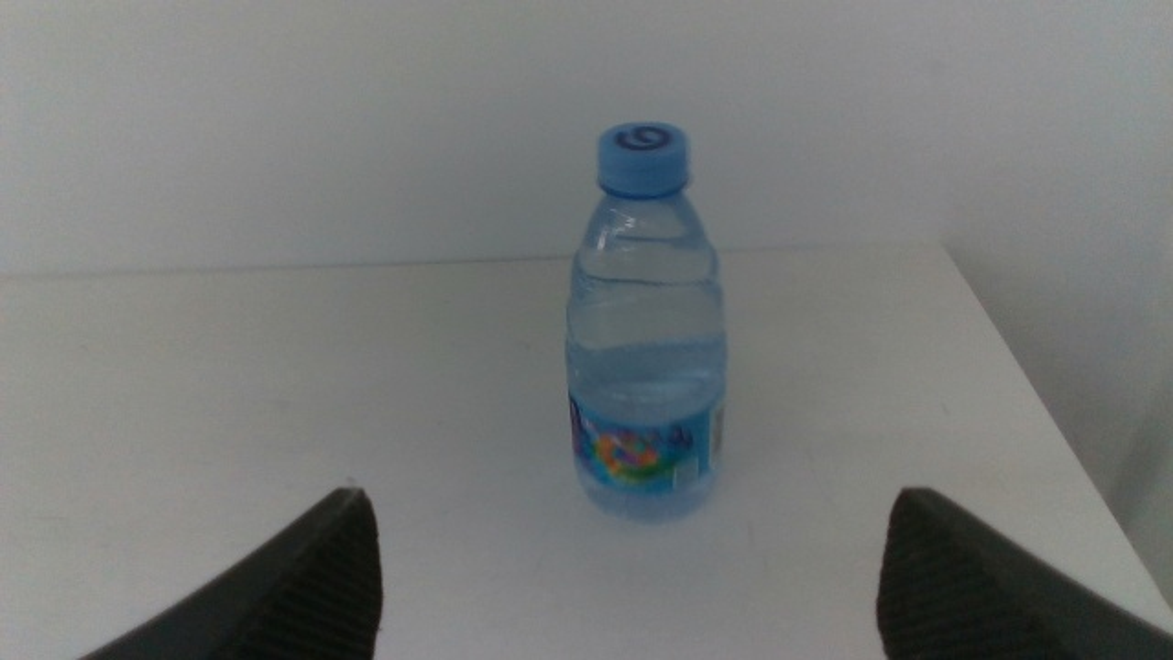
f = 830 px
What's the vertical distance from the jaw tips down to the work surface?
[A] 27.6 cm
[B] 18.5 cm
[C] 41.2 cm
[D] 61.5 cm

B

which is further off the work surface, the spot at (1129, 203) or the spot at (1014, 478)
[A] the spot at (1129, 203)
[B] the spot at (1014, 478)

A

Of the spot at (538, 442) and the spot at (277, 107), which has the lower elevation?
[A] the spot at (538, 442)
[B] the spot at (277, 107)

A

